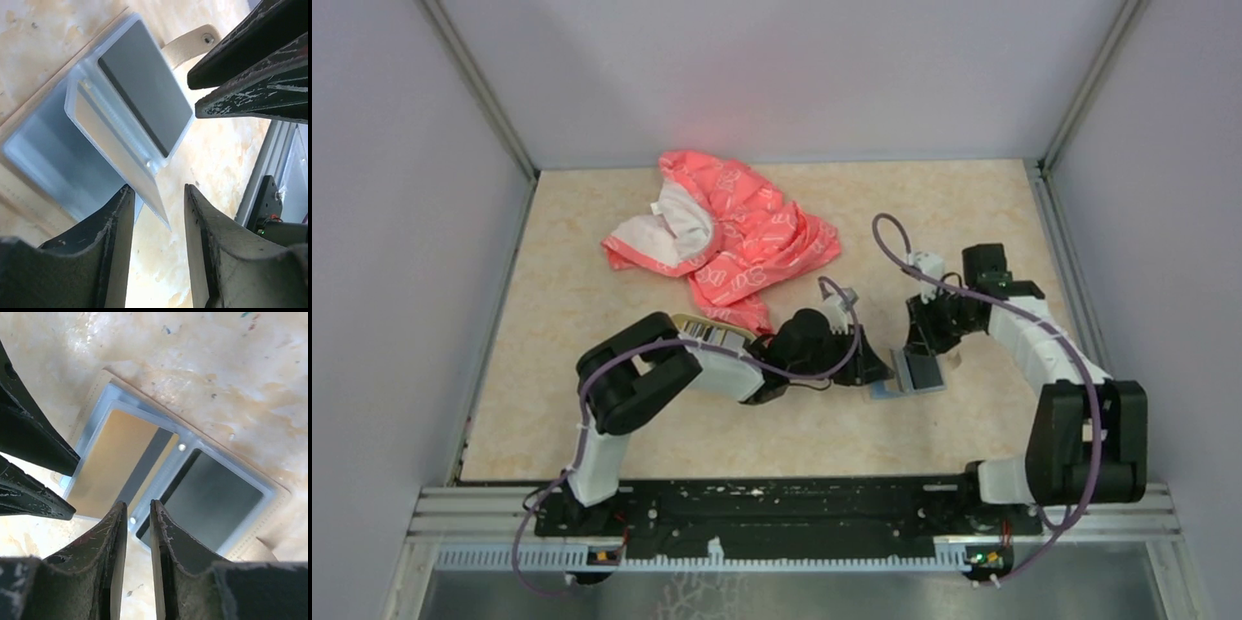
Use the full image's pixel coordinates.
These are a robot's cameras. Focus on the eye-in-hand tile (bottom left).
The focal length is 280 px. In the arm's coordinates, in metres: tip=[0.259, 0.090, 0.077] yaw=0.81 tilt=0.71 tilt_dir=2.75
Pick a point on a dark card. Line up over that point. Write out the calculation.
Dark card: at (214, 498)
Where the gripper would land: (165, 477)
Offset right in the image ~ 0.036 m
Offset up in the image ~ -0.012 m
Image right, in the arm's axes = (cos(yaw), sin(yaw)) = (cos(0.81), sin(0.81)) = (0.689, 0.724)
Image up, in the arm's axes = (-sin(yaw), cos(yaw)) = (-0.724, 0.689)
Move = offset right * image right + offset up * image up = 0.036 * (0.689, 0.724) + (-0.012) * (-0.724, 0.689) = (0.033, 0.018) m
New position = tip + move = (0.259, 0.090) + (0.033, 0.018) = (0.292, 0.108) m
Length of the move = sqrt(0.033**2 + 0.018**2) = 0.038 m
Lined up to begin with (within 0.02 m)? 0.038 >= 0.02, so no
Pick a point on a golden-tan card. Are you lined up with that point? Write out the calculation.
Golden-tan card: at (108, 463)
Where the gripper would land: (165, 477)
Offset right in the image ~ -0.044 m
Offset up in the image ~ 0.010 m
Image right, in the arm's axes = (cos(yaw), sin(yaw)) = (cos(0.81), sin(0.81)) = (0.689, 0.724)
Image up, in the arm's axes = (-sin(yaw), cos(yaw)) = (-0.724, 0.689)
Move = offset right * image right + offset up * image up = -0.044 * (0.689, 0.724) + 0.010 * (-0.724, 0.689) = (-0.038, -0.025) m
New position = tip + move = (0.259, 0.090) + (-0.038, -0.025) = (0.221, 0.065) m
Length of the move = sqrt((-0.038)**2 + (-0.025)**2) = 0.045 m
Lined up (within 0.02 m)? 0.045 >= 0.02, so no
